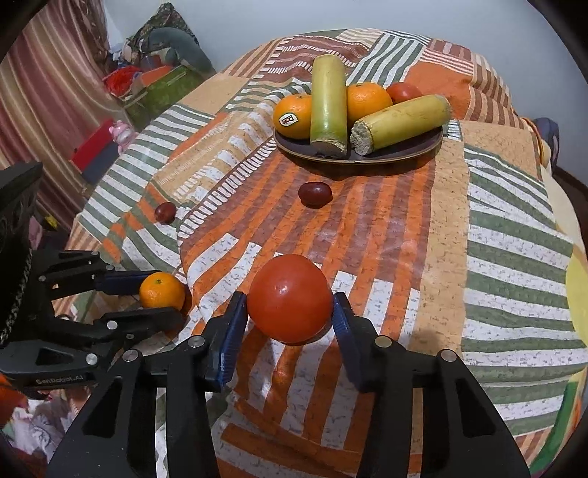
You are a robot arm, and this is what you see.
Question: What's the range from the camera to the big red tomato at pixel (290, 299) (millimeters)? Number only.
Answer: 102

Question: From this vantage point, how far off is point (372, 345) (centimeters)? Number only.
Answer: 7.4

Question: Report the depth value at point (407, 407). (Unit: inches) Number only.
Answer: 1.7

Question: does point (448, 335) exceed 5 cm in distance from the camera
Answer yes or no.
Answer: Yes.

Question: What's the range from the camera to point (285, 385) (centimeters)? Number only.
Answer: 10.5

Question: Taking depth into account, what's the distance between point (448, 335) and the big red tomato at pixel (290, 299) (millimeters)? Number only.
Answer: 94

